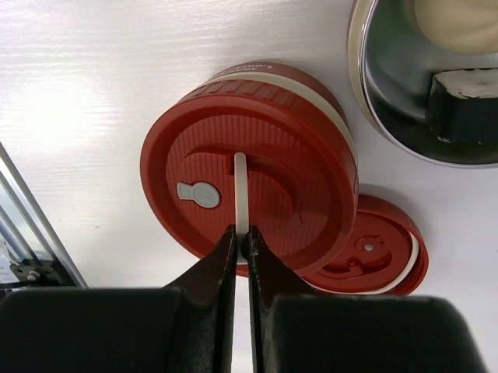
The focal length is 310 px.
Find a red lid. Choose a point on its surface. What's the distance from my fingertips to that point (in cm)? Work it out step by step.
Where the fingertips would meet: at (241, 230), depth ≈ 14.9 cm
Red lid: at (301, 165), depth ≈ 13.7 cm
Forward = object depth - fingertip depth = 13.7 - 14.9 = -1.2 cm
Right of the fingertips ≈ 2.7 cm
Down from the fingertips ≈ -3.1 cm
Straight-line distance = √(forward² + right² + down²) = √((-1.2)² + 2.7² + (-3.1)²) = 4.3 cm
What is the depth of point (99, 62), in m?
0.21
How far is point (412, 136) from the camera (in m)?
0.16
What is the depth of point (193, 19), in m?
0.18
